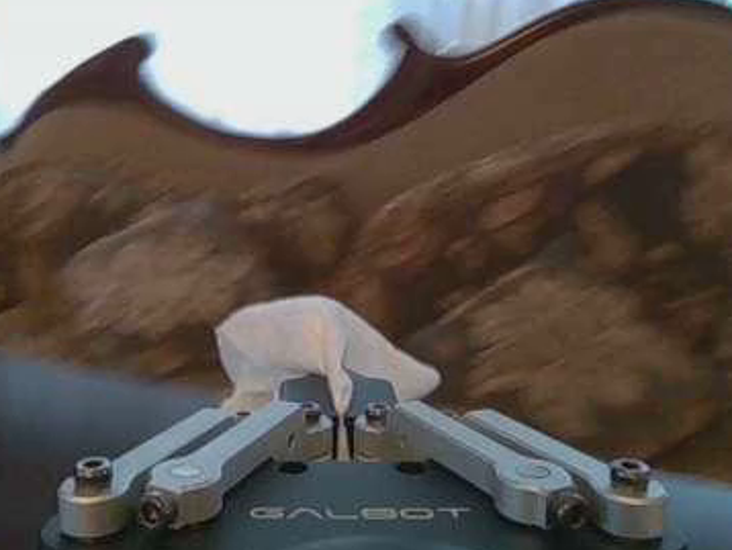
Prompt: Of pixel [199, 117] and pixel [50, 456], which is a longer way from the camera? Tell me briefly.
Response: pixel [199, 117]

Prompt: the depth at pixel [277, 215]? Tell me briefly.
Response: Estimated at 1.48 m.

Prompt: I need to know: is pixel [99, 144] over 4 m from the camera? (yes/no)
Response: no

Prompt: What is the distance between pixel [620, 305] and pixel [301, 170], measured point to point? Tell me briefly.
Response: Estimated: 0.65 m.

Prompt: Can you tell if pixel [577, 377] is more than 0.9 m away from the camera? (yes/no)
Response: yes

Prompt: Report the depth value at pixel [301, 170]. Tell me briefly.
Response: Close to 1.59 m.

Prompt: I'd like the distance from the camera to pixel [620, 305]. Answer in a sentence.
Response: Its depth is about 1.29 m.

